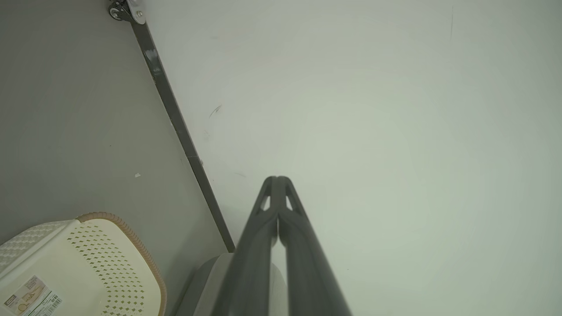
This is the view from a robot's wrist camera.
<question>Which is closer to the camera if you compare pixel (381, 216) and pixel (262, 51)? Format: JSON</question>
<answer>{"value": "pixel (262, 51)"}</answer>
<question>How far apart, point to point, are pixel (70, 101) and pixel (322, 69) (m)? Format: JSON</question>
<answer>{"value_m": 0.59}</answer>
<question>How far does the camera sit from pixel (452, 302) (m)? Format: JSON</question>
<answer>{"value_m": 1.04}</answer>
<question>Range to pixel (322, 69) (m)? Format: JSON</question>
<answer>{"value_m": 0.60}</answer>
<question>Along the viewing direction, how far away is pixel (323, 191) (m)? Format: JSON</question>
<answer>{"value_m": 0.81}</answer>
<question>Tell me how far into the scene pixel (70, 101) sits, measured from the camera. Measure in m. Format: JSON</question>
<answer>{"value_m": 0.42}</answer>
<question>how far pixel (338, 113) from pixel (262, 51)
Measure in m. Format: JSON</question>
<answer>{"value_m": 0.29}</answer>
